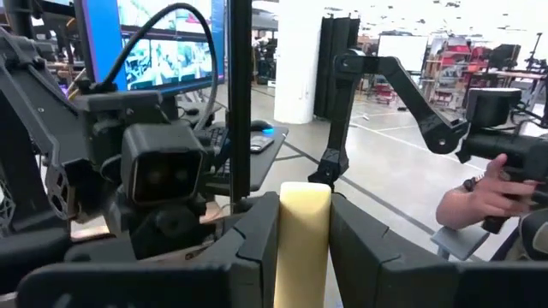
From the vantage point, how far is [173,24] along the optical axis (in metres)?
0.876

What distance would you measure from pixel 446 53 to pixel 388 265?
256.80 inches

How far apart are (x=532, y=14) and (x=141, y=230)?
6.768 meters

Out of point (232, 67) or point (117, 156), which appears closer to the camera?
point (117, 156)

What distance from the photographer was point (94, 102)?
0.687 feet

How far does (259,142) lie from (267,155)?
0.318 ft

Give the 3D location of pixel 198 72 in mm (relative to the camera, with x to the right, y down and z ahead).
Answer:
(-296, -318, 1048)

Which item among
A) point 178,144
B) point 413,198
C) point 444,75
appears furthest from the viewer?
point 444,75

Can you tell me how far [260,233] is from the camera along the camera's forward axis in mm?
71

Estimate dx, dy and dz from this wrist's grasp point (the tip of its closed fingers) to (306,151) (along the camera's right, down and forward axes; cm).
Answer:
(36.5, -8.4, 331.2)

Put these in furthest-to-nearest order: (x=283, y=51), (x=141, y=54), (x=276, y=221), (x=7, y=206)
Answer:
(x=283, y=51), (x=141, y=54), (x=7, y=206), (x=276, y=221)

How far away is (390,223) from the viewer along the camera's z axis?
2169 millimetres

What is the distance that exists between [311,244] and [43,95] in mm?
338

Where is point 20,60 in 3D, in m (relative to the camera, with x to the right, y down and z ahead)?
(-0.278, -0.104, 0.298)

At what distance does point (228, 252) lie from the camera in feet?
0.203

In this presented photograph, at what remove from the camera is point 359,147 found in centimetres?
376.8

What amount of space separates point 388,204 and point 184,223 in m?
2.508

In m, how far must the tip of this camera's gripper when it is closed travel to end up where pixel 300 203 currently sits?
0.013

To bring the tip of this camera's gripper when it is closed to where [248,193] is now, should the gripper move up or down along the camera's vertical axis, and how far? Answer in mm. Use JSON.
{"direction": "down", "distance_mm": 62}

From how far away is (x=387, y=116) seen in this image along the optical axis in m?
5.221

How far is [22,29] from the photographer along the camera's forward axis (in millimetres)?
759

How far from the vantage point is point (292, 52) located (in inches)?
145.53

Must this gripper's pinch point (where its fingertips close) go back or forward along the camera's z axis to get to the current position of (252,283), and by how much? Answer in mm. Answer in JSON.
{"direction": "back", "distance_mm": 60}

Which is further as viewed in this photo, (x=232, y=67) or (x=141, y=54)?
(x=141, y=54)

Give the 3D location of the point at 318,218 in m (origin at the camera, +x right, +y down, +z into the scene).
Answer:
(0.014, 0.022, 0.096)

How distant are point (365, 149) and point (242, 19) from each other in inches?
138.48

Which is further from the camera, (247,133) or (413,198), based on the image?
(413,198)
